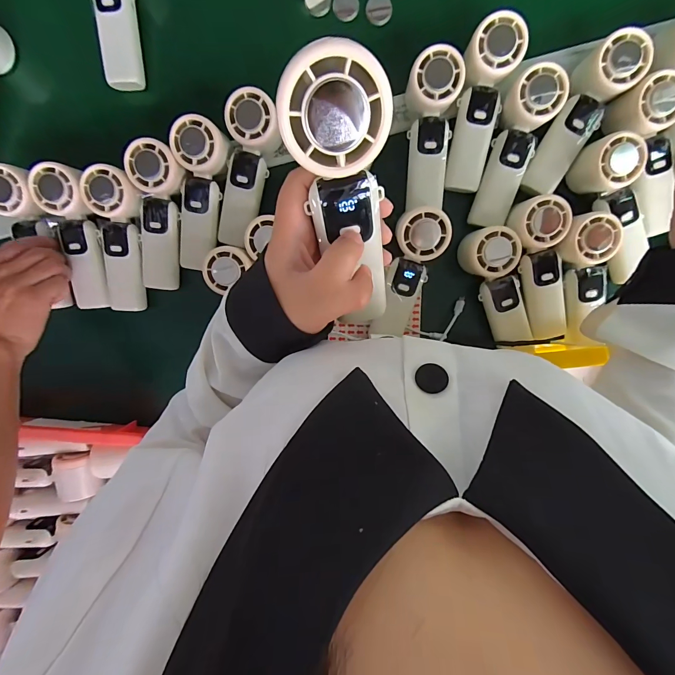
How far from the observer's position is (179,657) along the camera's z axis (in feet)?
0.393

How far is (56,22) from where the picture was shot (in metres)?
0.447

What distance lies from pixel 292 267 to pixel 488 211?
0.306 m

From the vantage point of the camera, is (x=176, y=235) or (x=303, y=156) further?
(x=176, y=235)

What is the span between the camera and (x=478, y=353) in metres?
0.212

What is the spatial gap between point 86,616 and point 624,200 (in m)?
0.578

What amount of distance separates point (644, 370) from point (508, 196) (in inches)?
9.12

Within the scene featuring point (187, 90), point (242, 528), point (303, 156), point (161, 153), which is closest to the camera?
point (242, 528)

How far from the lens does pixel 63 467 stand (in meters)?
0.443

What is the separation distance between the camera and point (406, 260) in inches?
15.68

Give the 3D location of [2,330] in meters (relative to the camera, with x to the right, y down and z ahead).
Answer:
(-0.340, -0.007, 0.350)

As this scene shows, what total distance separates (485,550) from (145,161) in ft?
1.529

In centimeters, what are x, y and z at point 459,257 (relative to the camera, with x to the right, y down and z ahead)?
(15.3, -10.1, 43.8)

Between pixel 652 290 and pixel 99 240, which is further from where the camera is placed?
pixel 99 240

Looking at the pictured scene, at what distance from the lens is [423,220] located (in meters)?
0.369

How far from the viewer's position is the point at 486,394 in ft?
0.647

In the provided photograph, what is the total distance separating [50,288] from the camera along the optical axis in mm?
379

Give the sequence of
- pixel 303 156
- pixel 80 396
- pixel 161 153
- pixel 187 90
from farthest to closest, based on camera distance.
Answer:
1. pixel 80 396
2. pixel 187 90
3. pixel 161 153
4. pixel 303 156

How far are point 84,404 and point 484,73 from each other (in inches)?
28.24

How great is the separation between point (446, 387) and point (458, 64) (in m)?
0.358

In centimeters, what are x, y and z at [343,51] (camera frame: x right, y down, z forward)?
(0.2, -12.6, 15.5)

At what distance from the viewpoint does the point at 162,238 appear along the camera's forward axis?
1.374 feet

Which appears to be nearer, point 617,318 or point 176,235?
point 617,318
